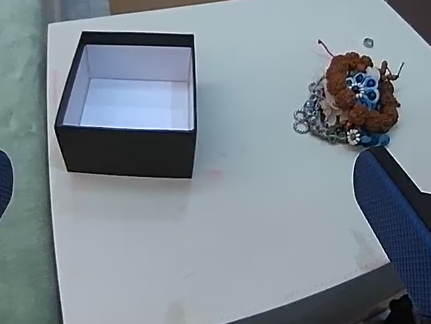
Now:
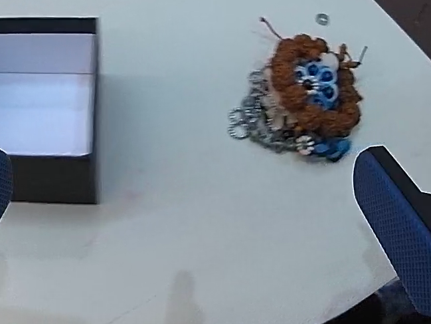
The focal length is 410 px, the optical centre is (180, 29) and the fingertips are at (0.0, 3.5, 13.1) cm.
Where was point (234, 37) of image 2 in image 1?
[295, 56]
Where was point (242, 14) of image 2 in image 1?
[302, 38]
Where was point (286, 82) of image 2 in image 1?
[339, 87]
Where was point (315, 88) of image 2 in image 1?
[361, 92]
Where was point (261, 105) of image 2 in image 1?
[319, 107]
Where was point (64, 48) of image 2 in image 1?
[164, 58]
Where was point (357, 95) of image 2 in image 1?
[396, 102]
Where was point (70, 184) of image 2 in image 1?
[173, 157]
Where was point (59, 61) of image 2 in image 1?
[158, 69]
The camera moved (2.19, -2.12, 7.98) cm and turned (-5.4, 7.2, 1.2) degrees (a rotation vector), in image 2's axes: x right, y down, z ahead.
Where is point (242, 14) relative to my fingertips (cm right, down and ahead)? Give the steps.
Same point in image 1: (302, 38)
Lens distortion: small
Without the rotation = (302, 38) rotated by (5.4, -7.2, -1.2) degrees = (248, -2)
Disparity in y = -2 - 14 = -16 px
Pixels from centre = -2 - 29 = -31 px
Depth = (focal length * move down - pixels from centre * move ahead) / disparity = (410 * (-2.12) - (-31) * 7.98) / (-16) = (-869.2 - (-247.38)) / (-16) = -621.82 / (-16) = 38.9 cm
Right of the camera = (x - centre x) * depth / focal length = (242 - 180) * 38.9 / 410 = 5.9 cm
Down from the camera = (y - centre y) * depth / focal length = (14 - 29) * 38.9 / 410 = -1.4 cm
Offset = (right, down, depth) - fingertips = (5.9, -1.4, 38.9) - (0.0, 3.5, 13.1) = (5.9, -4.9, 25.8) cm
Would the fingertips close on that exact spot? no
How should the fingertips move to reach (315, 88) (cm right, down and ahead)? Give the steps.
Same point in image 1: (361, 92)
Lens distortion: too large to triangulate
Depth by eye ~ 28.0 cm
Right of the camera ~ 9.6 cm
Down from the camera ~ 4.2 cm
Offset = (right, down, depth) - fingertips = (9.6, 4.2, 28.0) - (0.0, 3.5, 13.1) = (9.6, 0.7, 14.9) cm
Would the fingertips close on that exact spot? no
